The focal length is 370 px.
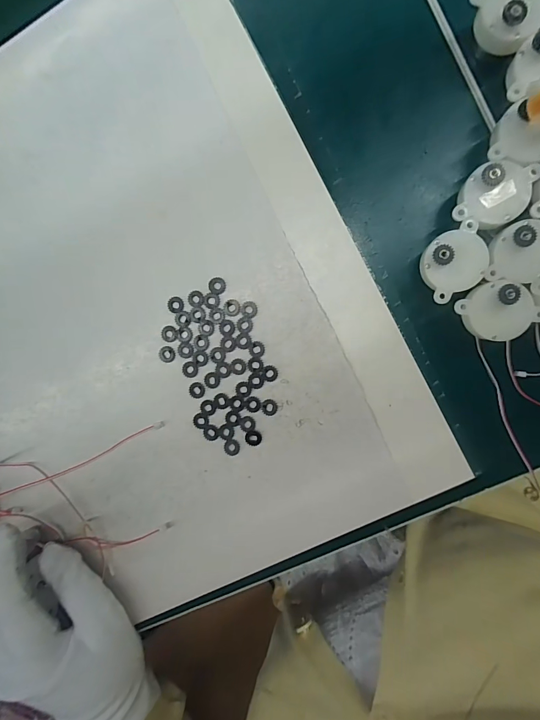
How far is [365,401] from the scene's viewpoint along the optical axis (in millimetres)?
233

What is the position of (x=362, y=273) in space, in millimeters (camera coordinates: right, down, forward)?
(57, -53, 229)

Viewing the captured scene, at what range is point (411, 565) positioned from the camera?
247 mm

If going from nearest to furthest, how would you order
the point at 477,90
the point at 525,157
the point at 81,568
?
1. the point at 525,157
2. the point at 477,90
3. the point at 81,568

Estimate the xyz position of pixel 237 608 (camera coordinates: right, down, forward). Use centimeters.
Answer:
(-3.2, 25.0, 37.6)

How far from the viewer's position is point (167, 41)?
22.9 cm

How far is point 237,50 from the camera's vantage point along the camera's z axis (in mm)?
225

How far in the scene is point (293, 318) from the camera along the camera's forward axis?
236 mm

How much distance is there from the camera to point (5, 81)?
236 millimetres

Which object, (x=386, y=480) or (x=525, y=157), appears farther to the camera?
(x=386, y=480)

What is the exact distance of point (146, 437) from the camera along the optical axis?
25.2 centimetres

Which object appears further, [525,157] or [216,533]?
[216,533]

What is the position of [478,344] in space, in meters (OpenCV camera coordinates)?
(0.124, -0.009, 0.222)

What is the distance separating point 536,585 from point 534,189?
8.22 inches

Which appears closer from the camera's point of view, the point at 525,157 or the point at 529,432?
the point at 525,157

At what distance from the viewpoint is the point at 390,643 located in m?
0.212

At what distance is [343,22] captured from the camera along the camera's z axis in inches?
8.63

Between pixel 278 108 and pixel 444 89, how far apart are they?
0.097m

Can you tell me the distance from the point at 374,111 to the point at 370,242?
76 mm

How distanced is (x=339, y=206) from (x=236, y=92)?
0.308 feet

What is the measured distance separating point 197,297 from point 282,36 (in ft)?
0.536

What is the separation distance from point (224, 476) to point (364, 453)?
9.2cm

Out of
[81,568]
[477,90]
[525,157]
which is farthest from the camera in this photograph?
[81,568]
